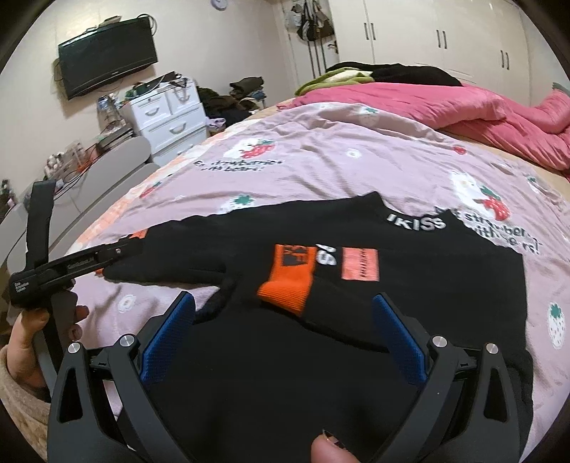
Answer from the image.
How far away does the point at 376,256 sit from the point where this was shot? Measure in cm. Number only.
24.7
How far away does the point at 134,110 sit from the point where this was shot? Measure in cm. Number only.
96.0
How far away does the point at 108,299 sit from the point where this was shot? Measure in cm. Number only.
25.2
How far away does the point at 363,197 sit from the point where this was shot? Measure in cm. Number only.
31.5
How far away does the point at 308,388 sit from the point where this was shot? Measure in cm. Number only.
15.2
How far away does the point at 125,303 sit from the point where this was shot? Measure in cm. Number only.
24.3
